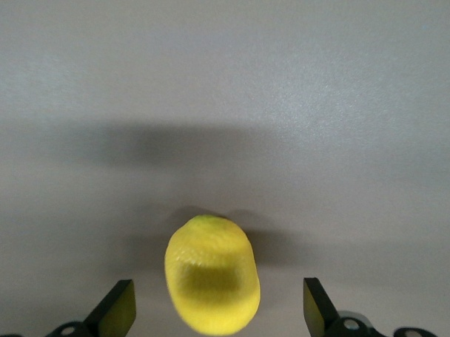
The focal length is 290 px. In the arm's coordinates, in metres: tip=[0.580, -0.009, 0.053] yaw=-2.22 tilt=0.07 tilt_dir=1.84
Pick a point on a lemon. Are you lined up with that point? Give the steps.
Lemon: at (212, 282)
Going straight down, the gripper lands at: (222, 267)
Error right in the image ≈ -0.007 m
Error up in the image ≈ -0.009 m
Image right, in the arm's axes = (cos(yaw), sin(yaw)) = (cos(-2.22), sin(-2.22)) = (-0.605, -0.797)
Image up, in the arm's axes = (-sin(yaw), cos(yaw)) = (0.797, -0.605)
Move = error right * image right + error up * image up = -0.007 * (-0.605, -0.797) + (-0.009) * (0.797, -0.605) = (-0.003, 0.011) m
New position = tip + move = (0.580, -0.009) + (-0.003, 0.011) = (0.577, 0.002) m
Length of the move = sqrt((-0.003)^2 + 0.011^2) = 0.011 m
Lined up (within 0.02 m)? 0.011 < 0.02, so yes
